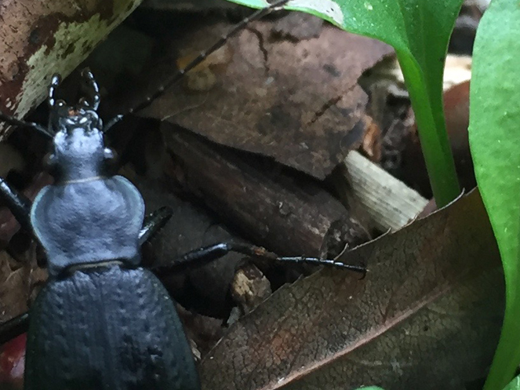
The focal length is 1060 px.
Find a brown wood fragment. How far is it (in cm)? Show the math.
Location: (263, 201)
Endpoints: (164, 135), (353, 246)
Apparent span = sqrt((353 - 164)^2 + (246 - 135)^2) = 219 px
Real span ≈ 1.3 cm
Distance = focal length * real span / apparent span = 1060 * 1.3 / 219 = 6.3 cm
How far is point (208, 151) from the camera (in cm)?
6.4
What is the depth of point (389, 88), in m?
0.070
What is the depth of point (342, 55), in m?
0.066
